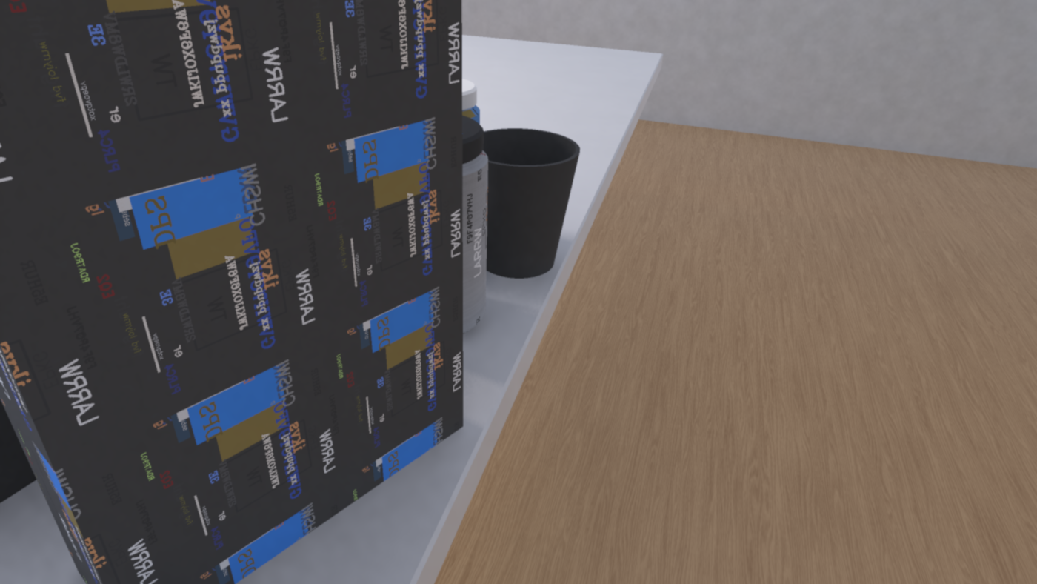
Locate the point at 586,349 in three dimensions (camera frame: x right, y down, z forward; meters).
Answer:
(0.150, 0.127, 1.494)

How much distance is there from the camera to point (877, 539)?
1077mm

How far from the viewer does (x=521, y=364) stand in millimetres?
451

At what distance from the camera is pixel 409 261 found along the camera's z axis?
30.1cm

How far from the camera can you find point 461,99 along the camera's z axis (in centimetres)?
28.8

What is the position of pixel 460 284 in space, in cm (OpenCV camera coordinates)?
(-2.9, -0.4, 33.4)

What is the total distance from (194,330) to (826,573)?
1055 mm

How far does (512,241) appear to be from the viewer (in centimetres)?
51.1

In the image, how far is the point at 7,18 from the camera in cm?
16.4

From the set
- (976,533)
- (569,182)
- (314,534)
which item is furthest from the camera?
(976,533)

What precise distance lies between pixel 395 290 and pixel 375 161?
0.201 feet

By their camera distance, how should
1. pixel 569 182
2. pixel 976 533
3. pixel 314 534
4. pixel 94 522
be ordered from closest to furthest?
pixel 94 522 < pixel 314 534 < pixel 569 182 < pixel 976 533

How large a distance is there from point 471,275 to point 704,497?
857 mm

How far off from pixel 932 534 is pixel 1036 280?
3.804 feet

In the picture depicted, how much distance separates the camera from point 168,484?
247mm

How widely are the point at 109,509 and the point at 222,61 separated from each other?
0.156 meters

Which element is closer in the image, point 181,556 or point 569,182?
point 181,556

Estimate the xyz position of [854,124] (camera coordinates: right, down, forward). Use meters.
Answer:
(1.389, -0.691, 2.796)

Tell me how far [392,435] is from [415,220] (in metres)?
0.113

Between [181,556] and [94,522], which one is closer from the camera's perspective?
[94,522]

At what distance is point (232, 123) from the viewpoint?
0.709 ft

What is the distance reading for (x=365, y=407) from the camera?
314 mm

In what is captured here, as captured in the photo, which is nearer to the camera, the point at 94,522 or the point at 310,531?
the point at 94,522
